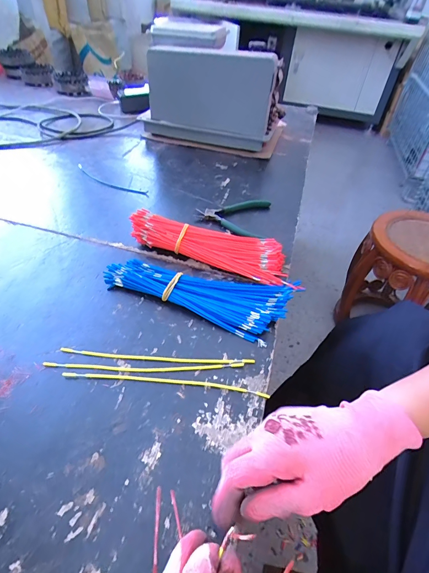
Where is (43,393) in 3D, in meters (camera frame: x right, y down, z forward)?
(-0.184, 0.115, 0.349)

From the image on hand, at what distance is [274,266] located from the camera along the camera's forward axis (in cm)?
48.6

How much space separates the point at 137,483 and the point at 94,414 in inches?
3.33

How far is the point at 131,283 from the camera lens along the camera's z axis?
1.482 feet

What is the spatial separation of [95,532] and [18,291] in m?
0.32

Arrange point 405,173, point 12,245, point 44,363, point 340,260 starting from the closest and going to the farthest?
1. point 44,363
2. point 12,245
3. point 340,260
4. point 405,173

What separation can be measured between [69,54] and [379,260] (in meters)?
1.93

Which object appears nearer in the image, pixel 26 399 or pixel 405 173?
pixel 26 399

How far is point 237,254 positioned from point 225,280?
46mm

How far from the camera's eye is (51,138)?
0.83 m

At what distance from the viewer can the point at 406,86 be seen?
6.622 ft

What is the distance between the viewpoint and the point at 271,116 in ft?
2.62

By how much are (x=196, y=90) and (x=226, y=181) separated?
0.27 meters

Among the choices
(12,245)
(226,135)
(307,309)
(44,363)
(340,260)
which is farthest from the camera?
(340,260)

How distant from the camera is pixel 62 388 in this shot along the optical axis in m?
0.35

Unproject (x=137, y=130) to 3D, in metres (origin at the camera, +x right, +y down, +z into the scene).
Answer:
(-0.206, -0.417, 0.861)

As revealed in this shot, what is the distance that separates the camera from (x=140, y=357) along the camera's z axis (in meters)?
0.38

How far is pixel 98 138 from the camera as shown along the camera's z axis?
0.85 meters

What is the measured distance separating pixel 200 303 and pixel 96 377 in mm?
155

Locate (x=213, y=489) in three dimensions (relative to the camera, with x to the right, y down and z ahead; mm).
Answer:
(-1, 182, 290)

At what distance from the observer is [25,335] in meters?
0.40

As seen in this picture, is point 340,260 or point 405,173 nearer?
point 340,260

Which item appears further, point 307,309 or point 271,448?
point 307,309
